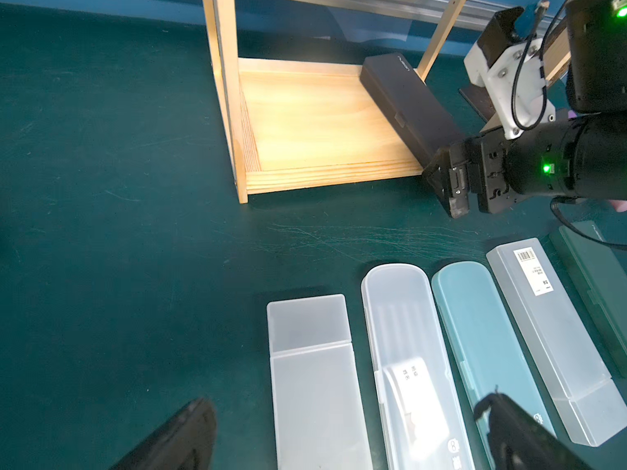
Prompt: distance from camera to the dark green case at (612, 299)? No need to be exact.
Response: about 36cm

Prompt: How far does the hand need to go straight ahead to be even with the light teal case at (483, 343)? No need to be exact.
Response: about 15cm

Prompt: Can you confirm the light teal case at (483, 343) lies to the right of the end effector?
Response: yes

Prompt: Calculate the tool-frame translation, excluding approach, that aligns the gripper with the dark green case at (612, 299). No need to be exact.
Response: right by 34cm, down by 14cm

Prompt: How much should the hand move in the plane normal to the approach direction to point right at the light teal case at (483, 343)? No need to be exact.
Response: right by 14cm, down by 14cm

